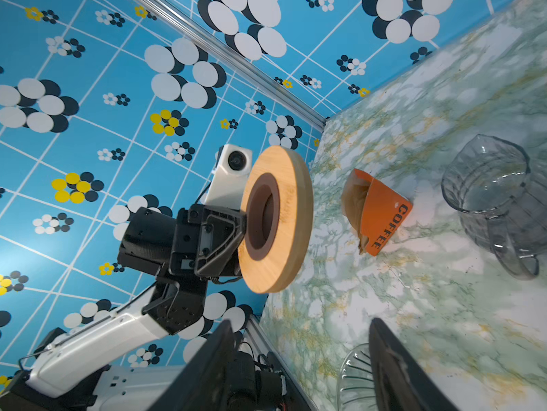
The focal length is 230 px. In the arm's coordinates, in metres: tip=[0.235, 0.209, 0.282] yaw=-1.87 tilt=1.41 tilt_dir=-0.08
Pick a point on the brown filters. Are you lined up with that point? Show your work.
Brown filters: pixel (352, 201)
Spot straight below the gripper: (544, 399)
Offset right in the image ≈ -0.073 m
Offset up in the image ≈ 0.246 m
Image right, in the arm's axes = (cos(yaw), sin(yaw)) = (cos(-1.87), sin(-1.87)) = (-0.295, -0.956)
Image up, in the arm's axes = (-sin(yaw), cos(yaw)) = (0.956, -0.295)
Move = offset right * image right + offset up * image up = -0.073 * (-0.295, -0.956) + 0.246 * (0.956, -0.295) = (0.257, -0.003) m
New position = tip + move = (0.235, 0.209) + (0.257, -0.003) = (0.492, 0.206) m
Length of the move = sqrt(0.257^2 + (-0.003)^2) = 0.257 m
Lined up (within 0.02 m)? 0.257 >= 0.02, so no
